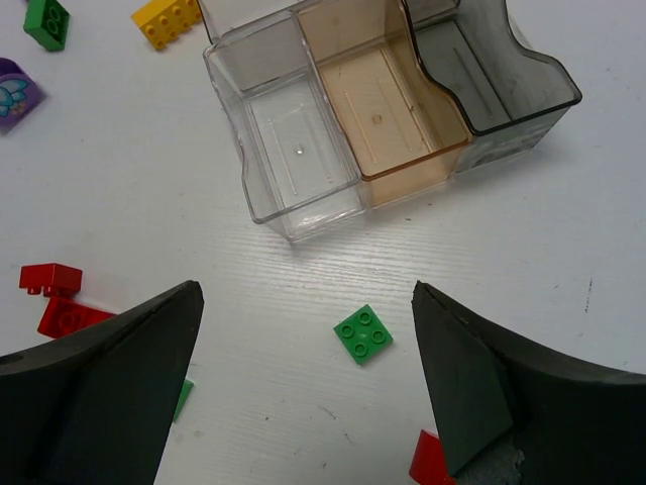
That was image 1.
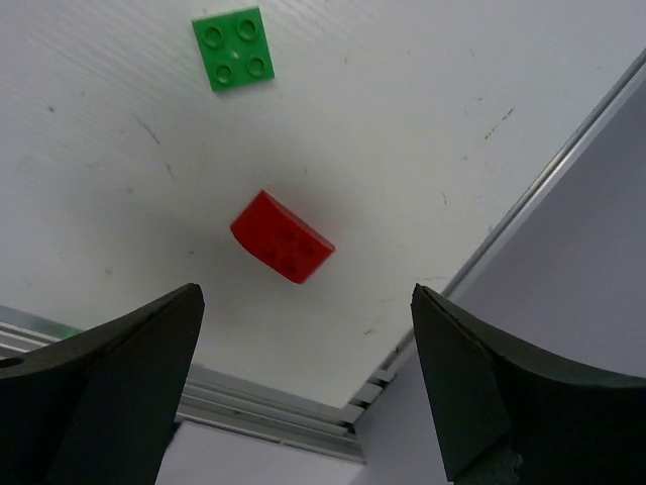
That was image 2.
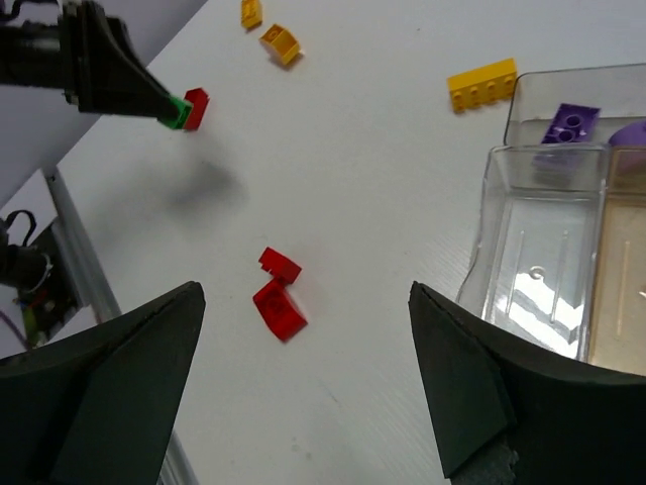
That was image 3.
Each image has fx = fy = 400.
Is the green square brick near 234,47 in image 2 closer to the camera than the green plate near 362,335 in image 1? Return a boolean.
True
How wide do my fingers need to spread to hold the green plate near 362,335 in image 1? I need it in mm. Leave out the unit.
33
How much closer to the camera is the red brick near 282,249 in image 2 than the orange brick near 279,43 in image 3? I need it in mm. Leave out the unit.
313
